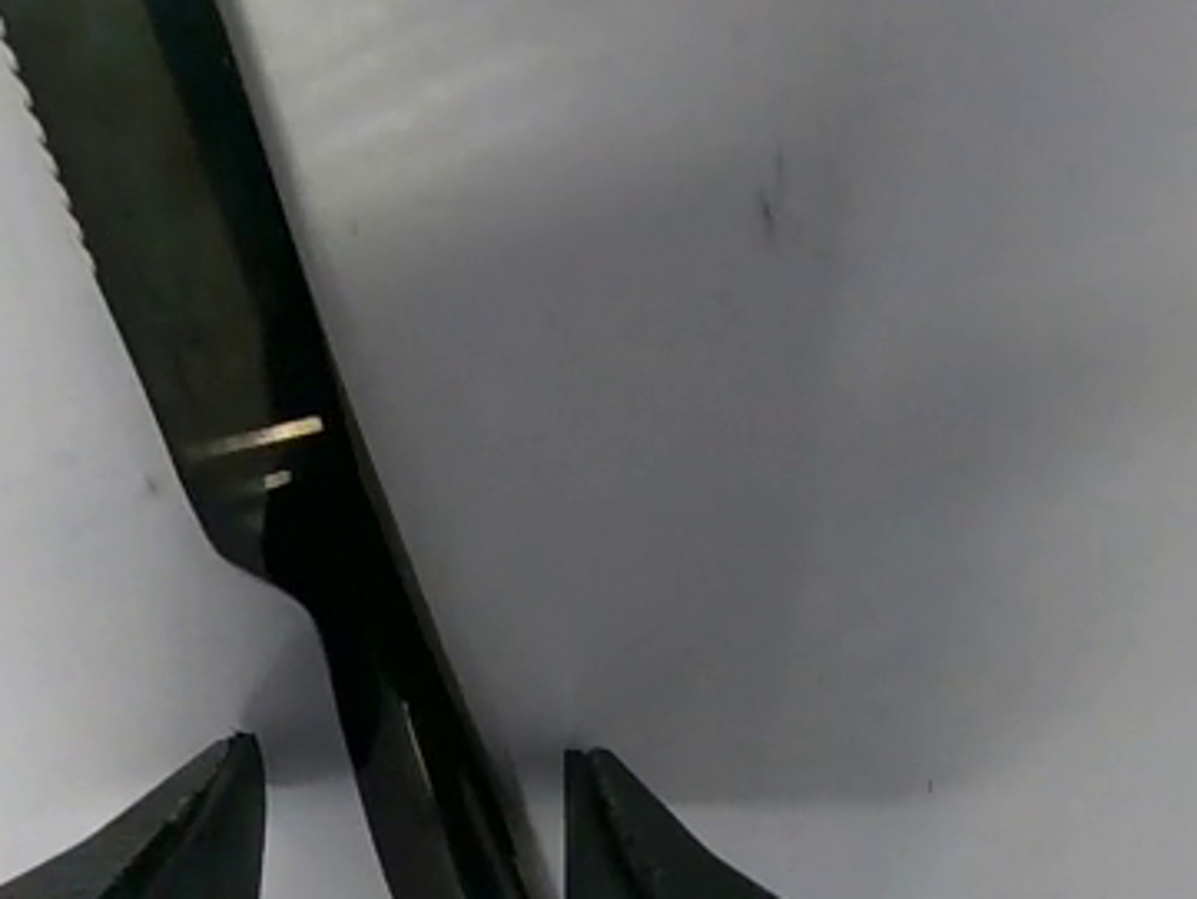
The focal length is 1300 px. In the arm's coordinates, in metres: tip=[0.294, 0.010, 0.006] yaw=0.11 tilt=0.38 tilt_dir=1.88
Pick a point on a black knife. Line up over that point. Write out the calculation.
Black knife: at (114, 24)
Where the gripper would land: (409, 761)
Error right in the image: about -0.026 m
Error up in the image: about 0.078 m
Image right, in the arm's axes = (cos(yaw), sin(yaw)) = (cos(0.11), sin(0.11)) = (0.994, 0.110)
Image up, in the arm's axes = (-sin(yaw), cos(yaw)) = (-0.110, 0.994)
Move = error right * image right + error up * image up = -0.026 * (0.994, 0.110) + 0.078 * (-0.110, 0.994) = (-0.034, 0.075) m
Goal = tip + move = (0.294, 0.010) + (-0.034, 0.075) = (0.260, 0.085) m
Distance to move = sqrt((-0.034)^2 + 0.075^2) = 0.082 m
Lined up to begin with (within 0.02 m)? 0.082 >= 0.02, so no
